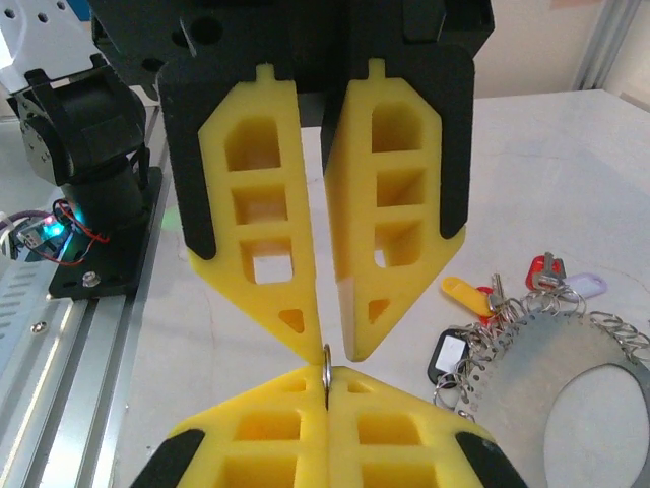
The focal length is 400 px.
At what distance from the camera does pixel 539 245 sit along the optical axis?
372mm

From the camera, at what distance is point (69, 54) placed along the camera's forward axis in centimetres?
28.9

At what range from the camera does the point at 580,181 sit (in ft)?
1.502

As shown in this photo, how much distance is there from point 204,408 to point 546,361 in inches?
9.20

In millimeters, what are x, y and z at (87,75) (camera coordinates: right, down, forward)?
(-178, -127, 299)

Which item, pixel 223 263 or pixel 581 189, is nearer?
pixel 223 263

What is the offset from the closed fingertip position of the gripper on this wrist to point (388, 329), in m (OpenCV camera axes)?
(0.014, -0.014, -0.002)

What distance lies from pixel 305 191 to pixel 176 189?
2.6 cm

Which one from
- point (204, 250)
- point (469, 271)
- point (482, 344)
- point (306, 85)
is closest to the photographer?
point (204, 250)

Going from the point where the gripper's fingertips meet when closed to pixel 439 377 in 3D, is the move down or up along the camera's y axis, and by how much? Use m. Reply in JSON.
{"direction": "down", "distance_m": 0.057}

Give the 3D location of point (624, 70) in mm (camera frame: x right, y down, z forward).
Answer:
(518, -298, 680)

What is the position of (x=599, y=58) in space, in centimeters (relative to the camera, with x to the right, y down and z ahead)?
(49.0, -32.8, 70.0)

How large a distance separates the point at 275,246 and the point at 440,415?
0.155 ft

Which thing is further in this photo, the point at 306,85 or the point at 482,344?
the point at 482,344

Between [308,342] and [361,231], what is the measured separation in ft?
0.088

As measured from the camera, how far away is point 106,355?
0.943 feet

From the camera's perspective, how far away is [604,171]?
1.559 feet

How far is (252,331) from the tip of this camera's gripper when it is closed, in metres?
0.216

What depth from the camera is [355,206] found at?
0.085 m

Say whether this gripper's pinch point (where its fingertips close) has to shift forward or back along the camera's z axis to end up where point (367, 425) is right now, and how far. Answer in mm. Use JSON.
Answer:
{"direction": "back", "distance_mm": 22}

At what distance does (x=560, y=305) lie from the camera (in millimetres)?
313

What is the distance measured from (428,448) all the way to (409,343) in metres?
0.239

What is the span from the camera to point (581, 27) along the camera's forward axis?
677 millimetres

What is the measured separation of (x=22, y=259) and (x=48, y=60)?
187 millimetres

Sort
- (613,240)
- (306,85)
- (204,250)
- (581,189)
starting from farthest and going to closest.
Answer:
(581,189), (613,240), (306,85), (204,250)

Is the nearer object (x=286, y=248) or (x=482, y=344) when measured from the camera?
(x=286, y=248)

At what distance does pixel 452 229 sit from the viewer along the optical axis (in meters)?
0.089
